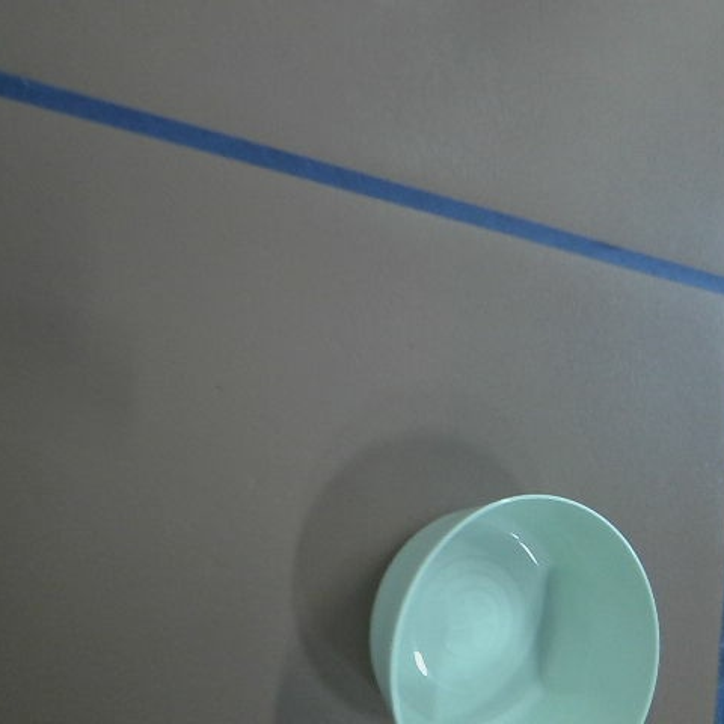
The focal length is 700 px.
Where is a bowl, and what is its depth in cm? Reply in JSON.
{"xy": [513, 617], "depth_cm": 30.4}
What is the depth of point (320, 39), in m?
0.29
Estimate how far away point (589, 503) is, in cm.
31.3
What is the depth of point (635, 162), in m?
0.34
